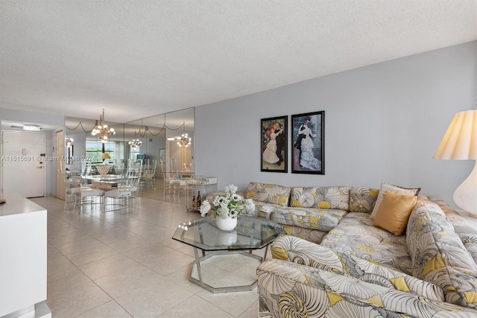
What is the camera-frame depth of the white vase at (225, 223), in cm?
256.4
